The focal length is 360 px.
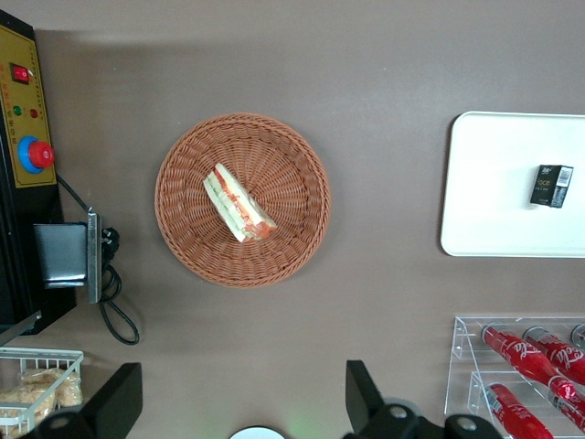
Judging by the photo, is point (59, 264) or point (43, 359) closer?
point (59, 264)

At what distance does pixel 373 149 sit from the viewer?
0.64 m

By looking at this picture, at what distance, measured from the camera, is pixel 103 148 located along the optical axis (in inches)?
24.63

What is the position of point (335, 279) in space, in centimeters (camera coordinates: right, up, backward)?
(7.7, -10.6, -68.4)

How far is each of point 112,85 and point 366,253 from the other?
543 millimetres

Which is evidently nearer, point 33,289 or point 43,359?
point 33,289

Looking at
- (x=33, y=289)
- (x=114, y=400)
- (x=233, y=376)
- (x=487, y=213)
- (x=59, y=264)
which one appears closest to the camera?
(x=114, y=400)

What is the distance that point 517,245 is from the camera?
2.243ft

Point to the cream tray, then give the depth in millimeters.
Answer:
[483,183], 659 millimeters

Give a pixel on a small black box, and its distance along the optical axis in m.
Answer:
(551, 186), 0.629 m

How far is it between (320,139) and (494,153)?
1.063 ft

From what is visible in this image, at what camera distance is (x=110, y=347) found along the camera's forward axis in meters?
0.69

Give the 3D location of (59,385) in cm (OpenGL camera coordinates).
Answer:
(-43.5, -29.9, -65.2)

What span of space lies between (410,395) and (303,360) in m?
0.24

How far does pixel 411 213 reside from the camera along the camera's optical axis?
0.67m

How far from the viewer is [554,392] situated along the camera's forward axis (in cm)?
55.5

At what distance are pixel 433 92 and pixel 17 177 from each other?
691 millimetres

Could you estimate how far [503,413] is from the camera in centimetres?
61.1

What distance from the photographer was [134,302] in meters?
0.68

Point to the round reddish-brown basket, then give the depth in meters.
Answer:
(183, 230), 0.624 meters

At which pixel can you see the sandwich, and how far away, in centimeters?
(240,203), 54.9 centimeters
